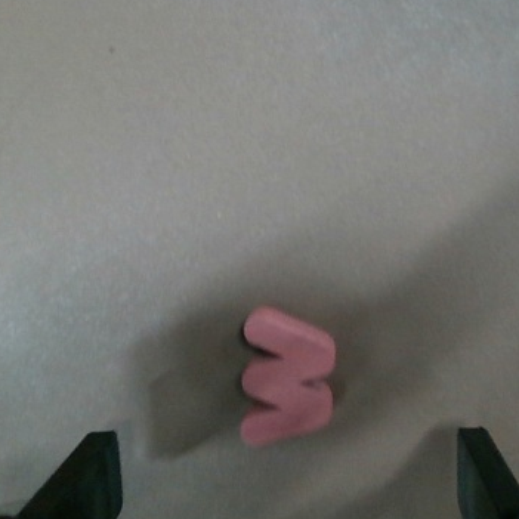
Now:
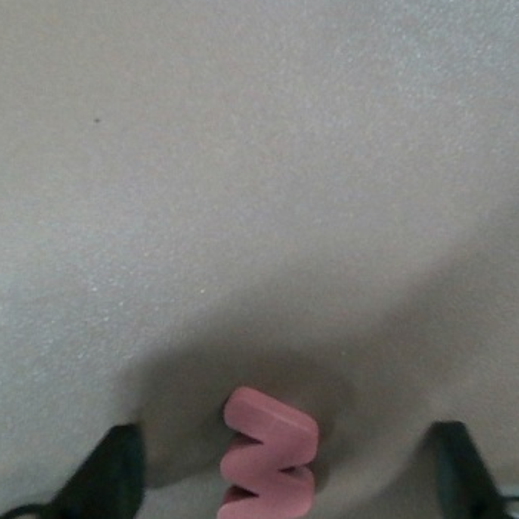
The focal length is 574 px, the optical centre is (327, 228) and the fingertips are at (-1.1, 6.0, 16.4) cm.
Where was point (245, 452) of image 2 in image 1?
[266, 367]
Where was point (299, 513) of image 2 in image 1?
[319, 425]
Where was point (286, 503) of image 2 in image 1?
[306, 415]
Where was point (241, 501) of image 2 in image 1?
[263, 415]
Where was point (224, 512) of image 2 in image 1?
[247, 425]
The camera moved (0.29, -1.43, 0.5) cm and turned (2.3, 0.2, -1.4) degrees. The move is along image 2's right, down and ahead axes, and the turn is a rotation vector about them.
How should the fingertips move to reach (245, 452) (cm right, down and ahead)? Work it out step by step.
Same point in image 1: (266, 367)
Lens distortion: small
Corrected for the turn = (266, 367) rotated by (-2.3, -0.2, 1.4) degrees = (260, 390)
Shift in y = 390 - 452 = -62 px
Pixels from centre = 390 - 228 = 162 px
Depth = (focal length · move down - pixels from centre · move ahead) / shift = (574 · (-1.43) - 162 · 0.5) / (-62) = (-820.82 - 81) / (-62) = -901.82 / (-62) = 14.5 cm
Right of the camera = (x - centre x) · depth / focal length = (245 - 327) · 14.5 / 574 = -2.1 cm
Down from the camera = (y - centre y) · depth / focal length = (452 - 228) · 14.5 / 574 = 5.7 cm
From the fingertips = (right, down, depth) - fingertips = (-2.1, 5.7, 14.5) - (-1.1, 6.0, 16.4) = (-1.0, -0.3, -1.9) cm
Between the fingers? yes
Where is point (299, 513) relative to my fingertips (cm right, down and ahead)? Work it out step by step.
Same point in image 1: (319, 425)
Lens distortion: small
Corrected for the turn = (319, 425) rotated by (-2.3, -0.2, 1.4) degrees = (312, 451)
Shift in y = 451 - 513 = -62 px
Pixels from centre = 451 - 228 = 223 px
Depth = (focal length · move down - pixels from centre · move ahead) / shift = (574 · (-1.43) - 223 · 0.5) / (-62) = (-820.82 - 111.5) / (-62) = -932.32 / (-62) = 15.0 cm
Right of the camera = (x - centre x) · depth / focal length = (299 - 327) · 15.0 / 574 = -0.7 cm
Down from the camera = (y - centre y) · depth / focal length = (513 - 228) · 15.0 / 574 = 7.4 cm
From the fingertips = (right, down, depth) - fingertips = (-0.7, 7.4, 15.0) - (-1.1, 6.0, 16.4) = (0.4, 1.4, -1.4) cm
Between the fingers? maybe
